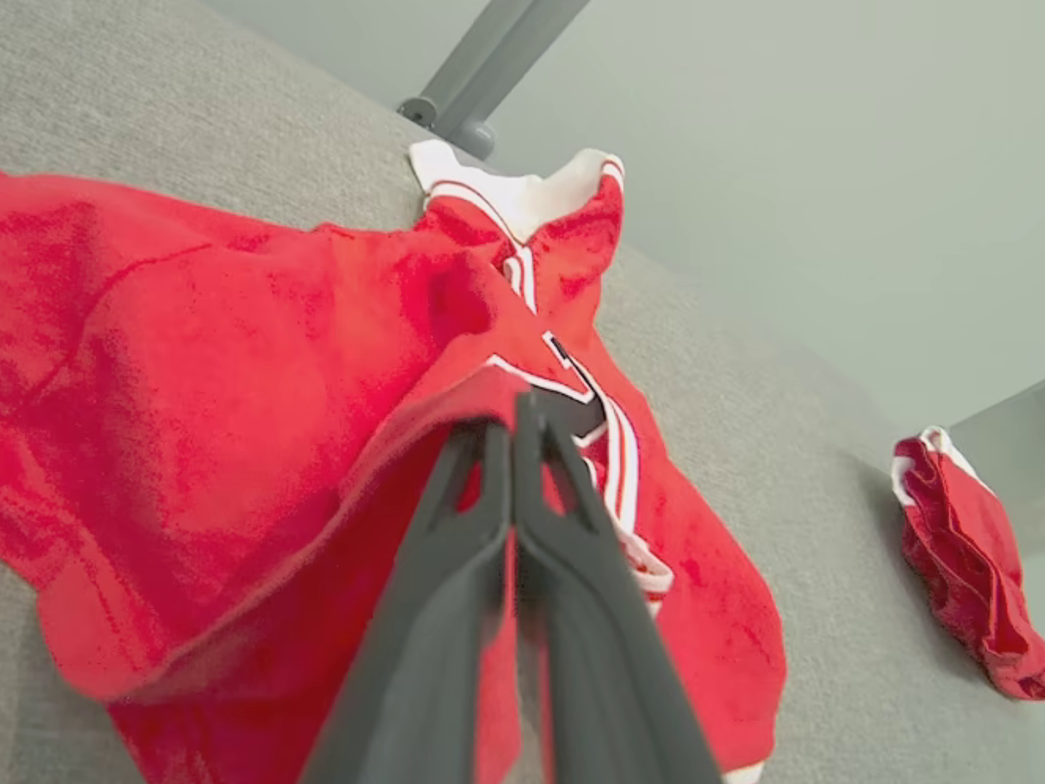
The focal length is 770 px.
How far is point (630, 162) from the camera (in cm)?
80.2
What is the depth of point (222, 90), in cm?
32.0
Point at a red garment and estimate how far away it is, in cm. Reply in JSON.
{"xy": [959, 548], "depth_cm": 47.5}
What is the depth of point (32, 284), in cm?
19.0
